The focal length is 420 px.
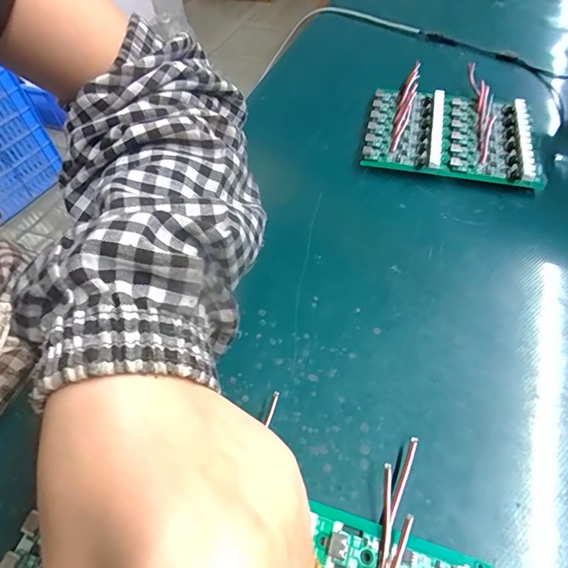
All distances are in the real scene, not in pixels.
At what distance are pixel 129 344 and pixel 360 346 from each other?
0.430ft

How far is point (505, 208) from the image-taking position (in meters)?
0.296

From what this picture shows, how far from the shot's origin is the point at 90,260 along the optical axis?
0.507ft

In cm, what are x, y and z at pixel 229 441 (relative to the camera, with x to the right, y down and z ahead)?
(-1.9, 5.3, 14.5)

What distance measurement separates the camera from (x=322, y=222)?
0.288 metres

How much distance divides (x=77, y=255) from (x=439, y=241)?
8.44 inches

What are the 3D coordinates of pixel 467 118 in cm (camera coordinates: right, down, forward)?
(14.4, -13.0, 33.2)

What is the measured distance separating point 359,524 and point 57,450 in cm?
12.5

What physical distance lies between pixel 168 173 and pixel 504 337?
0.649ft

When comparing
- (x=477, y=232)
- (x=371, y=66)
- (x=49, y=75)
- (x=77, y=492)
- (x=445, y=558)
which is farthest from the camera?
(x=371, y=66)

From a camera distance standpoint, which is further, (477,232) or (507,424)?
(477,232)

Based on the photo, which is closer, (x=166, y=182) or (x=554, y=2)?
(x=166, y=182)

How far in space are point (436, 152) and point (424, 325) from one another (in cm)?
14.1

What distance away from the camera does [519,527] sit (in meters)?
0.181

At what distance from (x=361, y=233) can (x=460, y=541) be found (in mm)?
176

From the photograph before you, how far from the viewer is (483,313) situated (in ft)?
0.802

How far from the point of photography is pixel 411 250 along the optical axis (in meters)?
0.271

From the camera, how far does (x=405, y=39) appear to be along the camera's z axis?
17.16 inches

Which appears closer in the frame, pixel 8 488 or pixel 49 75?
pixel 8 488

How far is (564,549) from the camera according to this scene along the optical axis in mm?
176

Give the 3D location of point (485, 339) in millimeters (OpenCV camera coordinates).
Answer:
(110, 30, 233)

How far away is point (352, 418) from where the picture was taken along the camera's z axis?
212 millimetres

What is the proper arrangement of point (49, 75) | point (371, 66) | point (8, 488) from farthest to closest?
1. point (371, 66)
2. point (49, 75)
3. point (8, 488)
